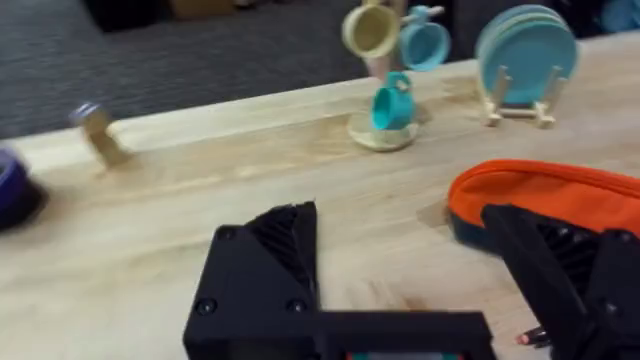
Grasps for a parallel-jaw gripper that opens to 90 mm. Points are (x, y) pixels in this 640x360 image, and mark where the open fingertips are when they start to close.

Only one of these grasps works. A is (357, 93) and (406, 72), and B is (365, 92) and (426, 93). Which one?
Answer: B

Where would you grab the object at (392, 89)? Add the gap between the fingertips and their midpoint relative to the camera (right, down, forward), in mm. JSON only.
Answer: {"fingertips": [[369, 97], [422, 91]], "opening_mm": 67, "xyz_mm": [100, -113, 461]}

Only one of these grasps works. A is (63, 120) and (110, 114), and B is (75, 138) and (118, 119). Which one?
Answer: B

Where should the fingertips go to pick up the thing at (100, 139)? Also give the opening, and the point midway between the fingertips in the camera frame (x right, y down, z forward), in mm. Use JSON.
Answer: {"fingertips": [[72, 129], [119, 126]], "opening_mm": 68, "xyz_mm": [-301, -75, 495]}

